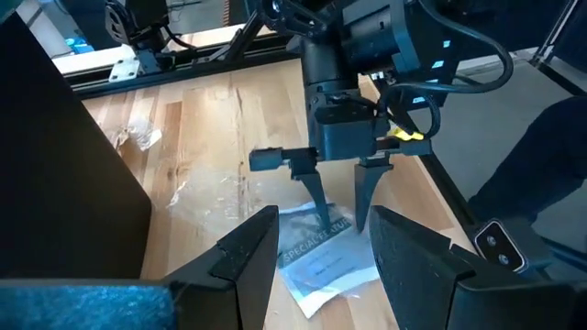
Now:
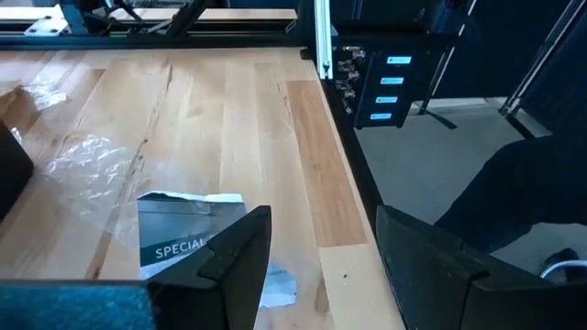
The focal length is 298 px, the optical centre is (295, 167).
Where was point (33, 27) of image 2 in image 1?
[113, 74]
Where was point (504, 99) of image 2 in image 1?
[535, 49]
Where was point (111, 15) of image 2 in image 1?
[169, 48]
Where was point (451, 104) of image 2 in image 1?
[479, 64]
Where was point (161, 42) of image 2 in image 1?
[221, 67]
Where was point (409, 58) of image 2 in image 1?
[448, 42]
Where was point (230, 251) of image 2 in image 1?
on the gripper
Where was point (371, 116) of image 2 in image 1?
[414, 100]
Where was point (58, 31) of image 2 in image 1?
[134, 73]
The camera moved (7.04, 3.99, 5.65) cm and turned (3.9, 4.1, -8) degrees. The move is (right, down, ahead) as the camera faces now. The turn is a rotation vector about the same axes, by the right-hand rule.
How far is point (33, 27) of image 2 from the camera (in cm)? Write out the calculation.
In image 1: (113, 74)
Lens distortion: small
With the camera's turn undone = (113, 74) rotated by (-3.9, -4.1, 8) degrees = (101, 66)
Parallax in x = 101 - 33 = 68 px
Pixels from centre = 101 - 295 = -194 px
Depth = (focal length * move right - pixels from centre * move ahead) / parallax = (298 * 7.04 - (-194) * 5.65) / 68 = (2097.92 - (-1096.1)) / 68 = 3194.02 / 68 = 47.0 cm
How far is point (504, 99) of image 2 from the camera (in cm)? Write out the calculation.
In image 1: (535, 49)
Lens distortion: small
With the camera's turn undone = (535, 49) rotated by (-3.9, -4.1, 8) degrees = (509, 108)
Parallax in y = 108 - 99 = 9 px, too small to triangulate
Depth by eye: about 181.1 cm
